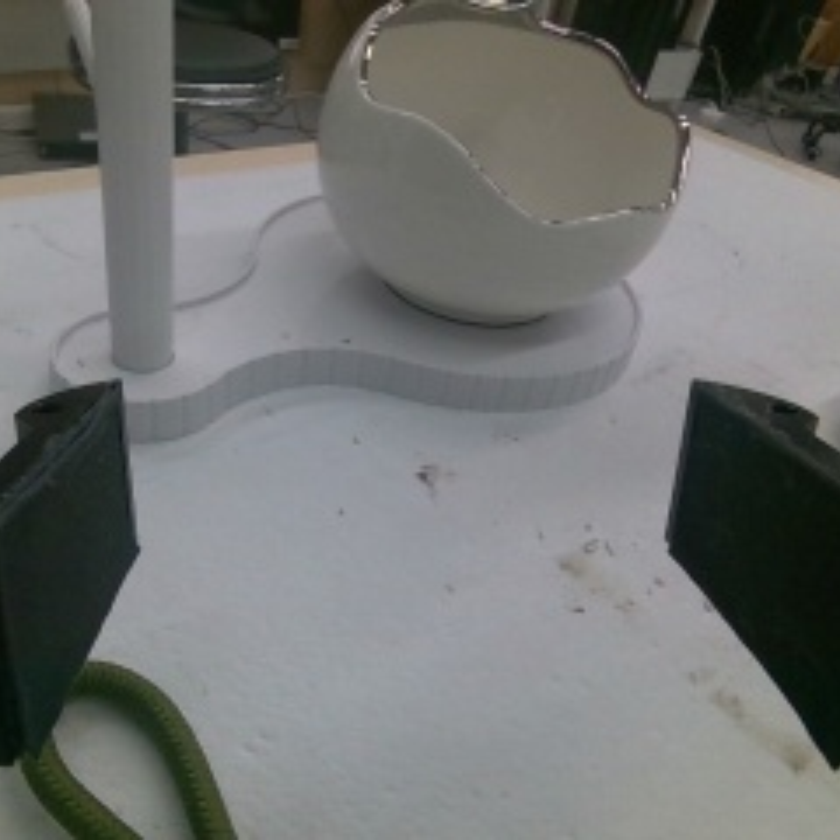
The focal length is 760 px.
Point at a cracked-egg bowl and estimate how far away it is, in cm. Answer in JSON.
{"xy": [512, 166], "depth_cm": 33.5}
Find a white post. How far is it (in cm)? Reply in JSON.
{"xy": [138, 180], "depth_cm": 20.7}
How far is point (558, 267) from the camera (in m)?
0.25
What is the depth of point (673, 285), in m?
0.40
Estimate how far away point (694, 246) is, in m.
0.46
